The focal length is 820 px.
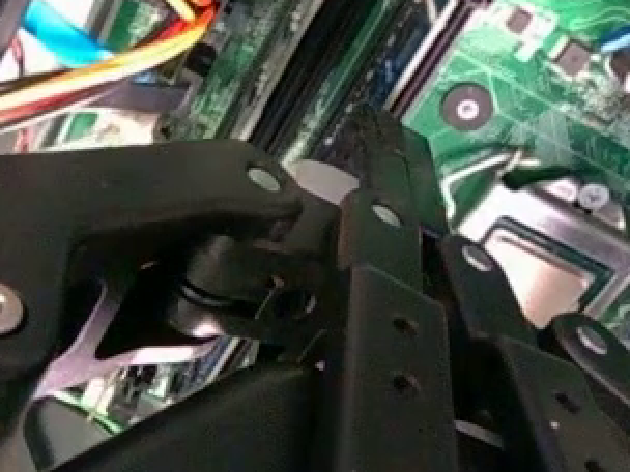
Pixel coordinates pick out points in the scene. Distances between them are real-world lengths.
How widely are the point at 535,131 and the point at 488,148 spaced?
12 mm

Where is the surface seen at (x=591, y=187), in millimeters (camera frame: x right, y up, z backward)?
(66, 12, -196)

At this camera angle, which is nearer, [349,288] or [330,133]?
[349,288]

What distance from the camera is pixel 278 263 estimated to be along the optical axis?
4.51 inches

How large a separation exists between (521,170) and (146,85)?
93 millimetres

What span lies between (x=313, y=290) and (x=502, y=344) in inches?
1.07

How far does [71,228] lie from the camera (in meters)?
0.091

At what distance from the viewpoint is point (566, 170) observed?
0.197 metres

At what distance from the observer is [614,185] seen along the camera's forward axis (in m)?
0.199

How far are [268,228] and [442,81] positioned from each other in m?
0.086

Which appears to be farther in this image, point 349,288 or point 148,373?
point 148,373

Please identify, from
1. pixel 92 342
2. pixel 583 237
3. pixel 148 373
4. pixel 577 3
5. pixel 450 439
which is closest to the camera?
pixel 450 439

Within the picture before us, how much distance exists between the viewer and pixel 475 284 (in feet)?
0.408

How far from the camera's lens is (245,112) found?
0.187 metres

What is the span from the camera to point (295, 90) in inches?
7.28

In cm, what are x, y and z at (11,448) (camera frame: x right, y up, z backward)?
(-2.8, -2.0, -7.7)

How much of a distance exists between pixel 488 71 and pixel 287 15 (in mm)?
47

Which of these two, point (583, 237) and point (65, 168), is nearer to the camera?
point (65, 168)

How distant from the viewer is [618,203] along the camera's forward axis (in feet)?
0.656

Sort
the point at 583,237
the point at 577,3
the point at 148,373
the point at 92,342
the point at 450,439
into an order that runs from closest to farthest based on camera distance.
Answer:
the point at 450,439
the point at 92,342
the point at 577,3
the point at 583,237
the point at 148,373

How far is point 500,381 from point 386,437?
0.028 m

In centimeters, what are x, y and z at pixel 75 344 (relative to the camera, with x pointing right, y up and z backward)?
(-2.9, -1.3, -9.9)

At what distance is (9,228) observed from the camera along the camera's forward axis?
86 mm
